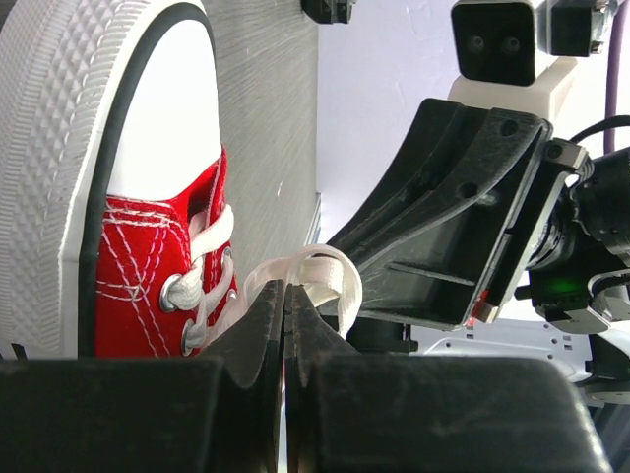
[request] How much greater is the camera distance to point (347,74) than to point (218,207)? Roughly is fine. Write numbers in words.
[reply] fifty-four centimetres
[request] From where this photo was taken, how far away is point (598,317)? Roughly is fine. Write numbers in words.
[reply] twenty-eight centimetres
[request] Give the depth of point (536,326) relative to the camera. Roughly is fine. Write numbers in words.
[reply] forty-nine centimetres
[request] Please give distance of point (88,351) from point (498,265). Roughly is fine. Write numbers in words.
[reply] eighteen centimetres
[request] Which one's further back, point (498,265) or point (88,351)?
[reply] point (498,265)
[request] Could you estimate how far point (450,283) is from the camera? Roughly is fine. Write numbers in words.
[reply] twenty centimetres
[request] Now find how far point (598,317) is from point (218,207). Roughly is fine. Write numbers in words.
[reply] twenty-seven centimetres
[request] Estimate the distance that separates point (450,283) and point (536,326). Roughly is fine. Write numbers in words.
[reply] thirty-five centimetres
